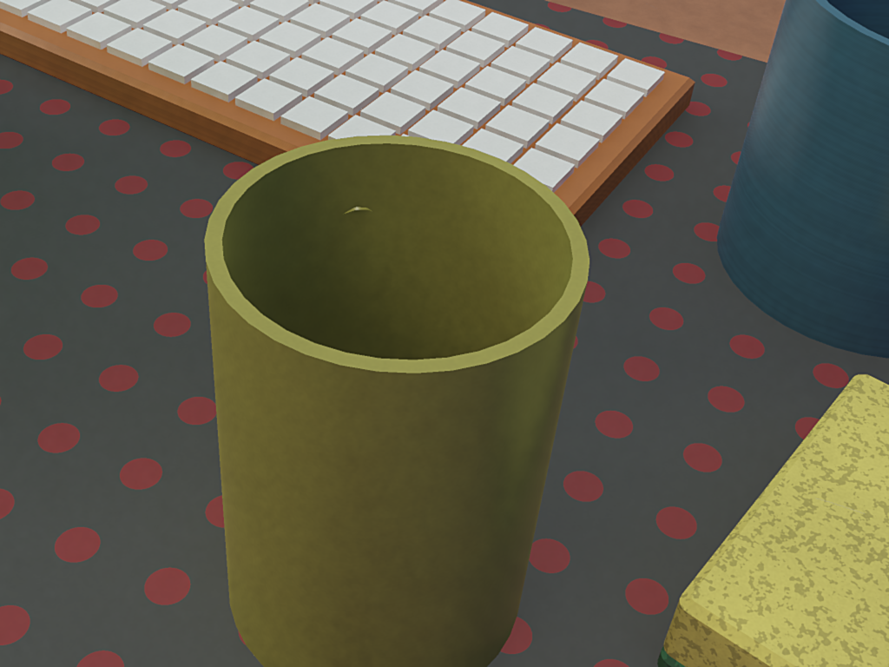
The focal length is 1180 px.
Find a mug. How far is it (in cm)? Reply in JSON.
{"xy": [386, 452], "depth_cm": 19.7}
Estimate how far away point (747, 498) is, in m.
0.304
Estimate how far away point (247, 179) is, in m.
0.219
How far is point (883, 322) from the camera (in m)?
0.341
